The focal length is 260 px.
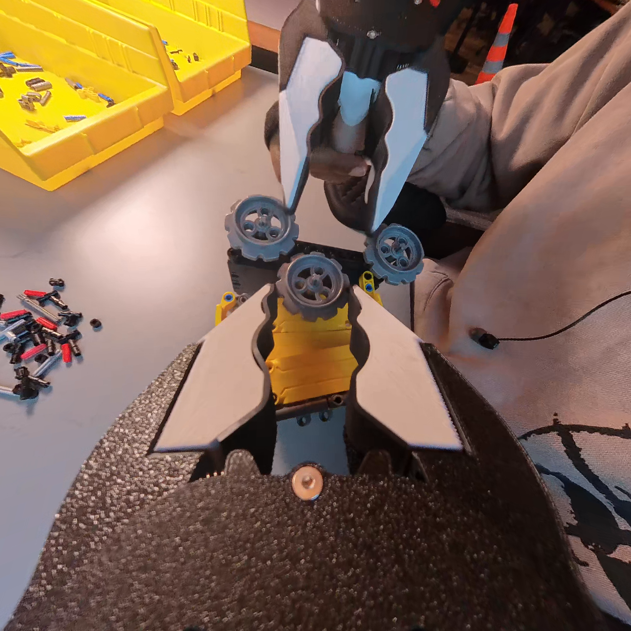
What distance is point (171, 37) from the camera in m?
0.492

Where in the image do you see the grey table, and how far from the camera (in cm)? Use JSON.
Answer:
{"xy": [136, 239], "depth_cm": 28.9}

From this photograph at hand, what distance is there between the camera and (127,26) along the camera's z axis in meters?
0.312

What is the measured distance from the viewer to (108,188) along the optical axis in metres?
0.315

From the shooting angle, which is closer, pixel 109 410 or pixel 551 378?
pixel 551 378

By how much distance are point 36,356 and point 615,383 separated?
0.397m

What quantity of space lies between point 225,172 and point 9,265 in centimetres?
25.1

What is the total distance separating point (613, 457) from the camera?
141mm

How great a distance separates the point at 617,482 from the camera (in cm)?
14.0

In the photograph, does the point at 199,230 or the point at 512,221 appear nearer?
the point at 512,221

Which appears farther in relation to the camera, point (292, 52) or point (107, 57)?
point (107, 57)

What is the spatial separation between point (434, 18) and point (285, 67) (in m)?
0.097

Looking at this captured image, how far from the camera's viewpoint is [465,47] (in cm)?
317.8

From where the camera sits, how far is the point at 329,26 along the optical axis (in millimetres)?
151

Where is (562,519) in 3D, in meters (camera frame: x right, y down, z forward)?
(0.151, 0.124, 0.162)

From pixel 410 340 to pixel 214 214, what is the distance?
1.021 feet

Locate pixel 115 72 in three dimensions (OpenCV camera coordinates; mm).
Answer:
(-270, -329, 358)

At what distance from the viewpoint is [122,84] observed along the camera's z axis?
36.8 cm
